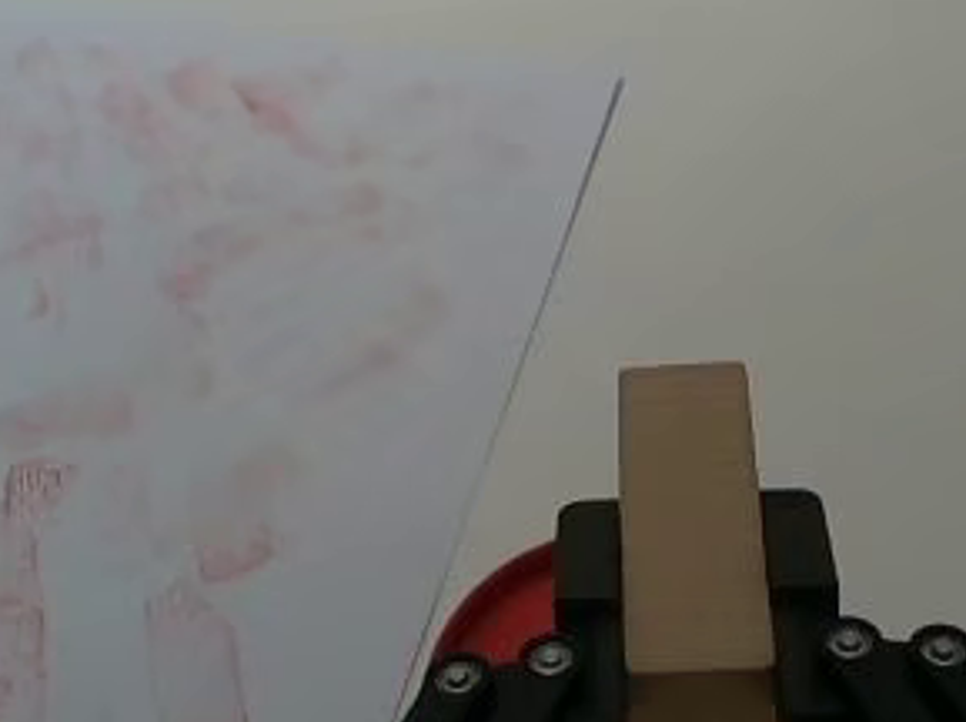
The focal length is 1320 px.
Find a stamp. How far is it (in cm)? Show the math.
Position in the image: (693, 546)
Edge pixels: (620, 574), (766, 567)
Span in the image = sqrt((766 - 620)^2 + (574 - 567)^2) = 146 px
Real span: about 1.7 cm
Distance = focal length * real span / span in the image = 1320 * 1.7 / 146 = 15.4 cm
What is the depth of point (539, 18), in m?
0.38
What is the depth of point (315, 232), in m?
0.30
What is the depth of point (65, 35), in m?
0.35
